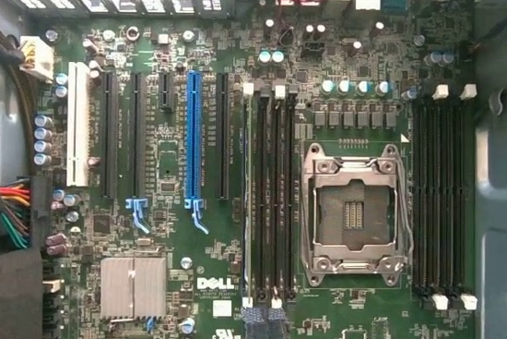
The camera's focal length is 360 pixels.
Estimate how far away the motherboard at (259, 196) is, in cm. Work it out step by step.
True size ≈ 30.7 cm
Endpoints: (54, 202), (471, 191)
Size in the image = sqrt((471 - 54)^2 + (202 - 191)^2) = 417 px
Distance from the camera = focal length * true size / size in the image = 360 * 30.7 / 417 = 26.5 cm
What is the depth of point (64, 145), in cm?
26.6
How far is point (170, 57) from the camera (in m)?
0.27
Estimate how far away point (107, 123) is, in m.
0.26
